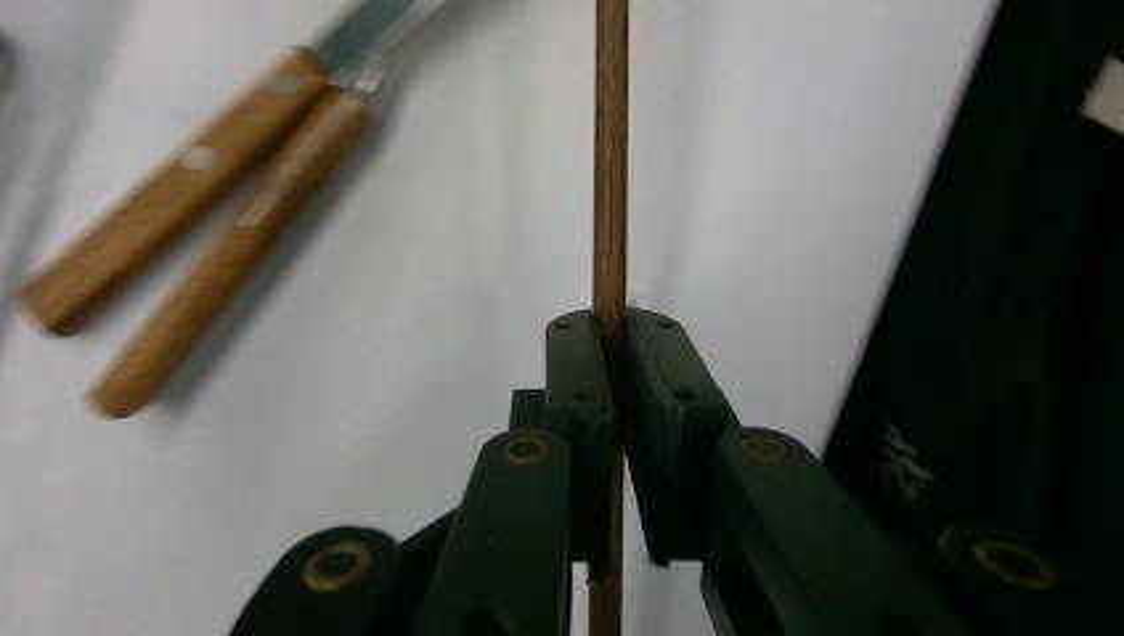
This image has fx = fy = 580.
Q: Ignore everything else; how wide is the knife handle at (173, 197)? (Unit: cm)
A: 1.5 cm.
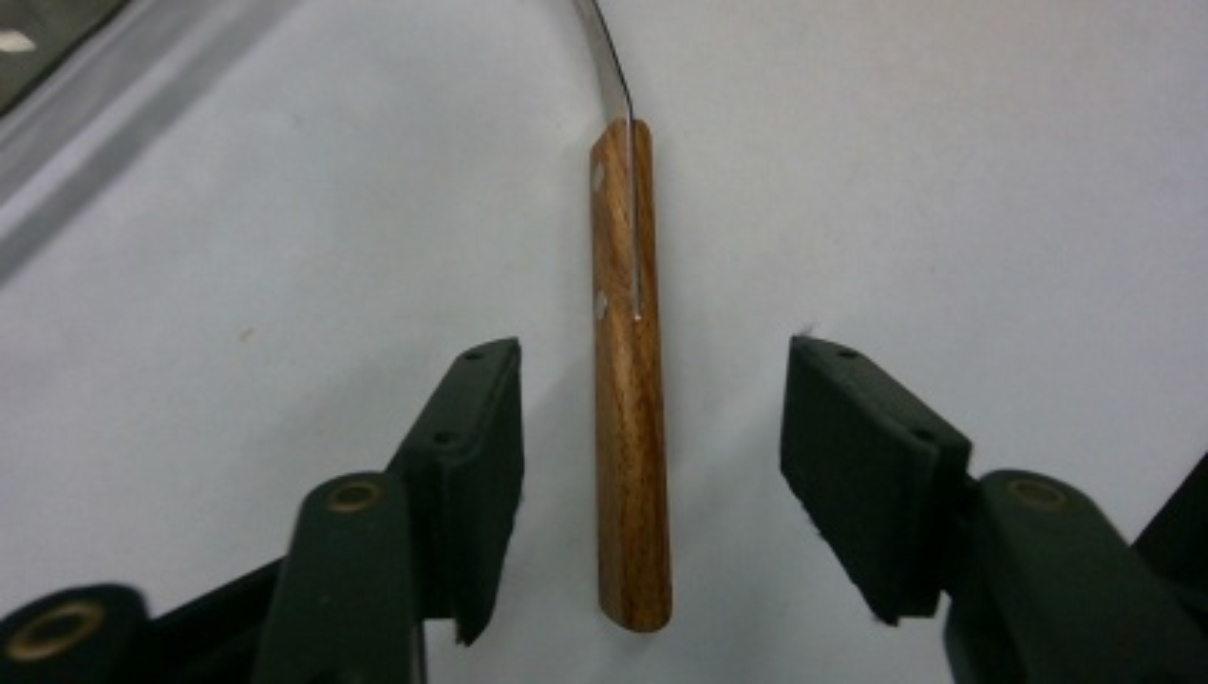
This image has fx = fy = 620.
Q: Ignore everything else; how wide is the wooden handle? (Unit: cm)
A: 1.2 cm.
